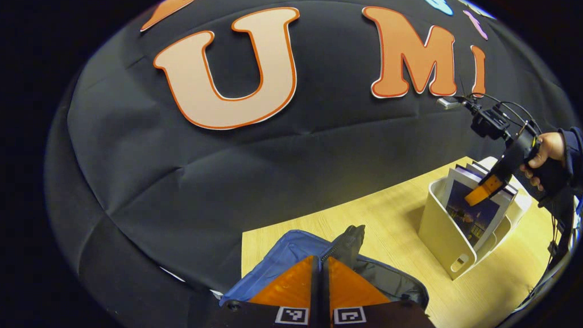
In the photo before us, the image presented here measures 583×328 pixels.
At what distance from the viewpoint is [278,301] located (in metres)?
0.07

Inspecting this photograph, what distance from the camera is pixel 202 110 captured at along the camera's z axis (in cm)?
36.1

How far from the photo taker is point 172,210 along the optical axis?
452 millimetres

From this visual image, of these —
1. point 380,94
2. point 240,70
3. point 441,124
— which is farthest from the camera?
point 441,124

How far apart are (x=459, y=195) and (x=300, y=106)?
0.43 m

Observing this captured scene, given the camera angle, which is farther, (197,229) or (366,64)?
(197,229)

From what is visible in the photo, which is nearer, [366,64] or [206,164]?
[366,64]

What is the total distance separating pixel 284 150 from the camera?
47.1 centimetres

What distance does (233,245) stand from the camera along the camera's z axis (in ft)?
1.93

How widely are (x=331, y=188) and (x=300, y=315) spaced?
53.5 centimetres

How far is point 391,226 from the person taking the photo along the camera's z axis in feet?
1.55

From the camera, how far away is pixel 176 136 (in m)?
0.39

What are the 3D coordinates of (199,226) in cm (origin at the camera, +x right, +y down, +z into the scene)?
(-31.2, 22.1, 51.6)

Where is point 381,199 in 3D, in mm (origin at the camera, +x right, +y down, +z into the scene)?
(323, 141, 582)

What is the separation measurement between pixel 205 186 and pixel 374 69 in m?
0.56

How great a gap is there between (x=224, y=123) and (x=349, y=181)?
423mm

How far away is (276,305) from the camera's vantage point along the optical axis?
65 millimetres
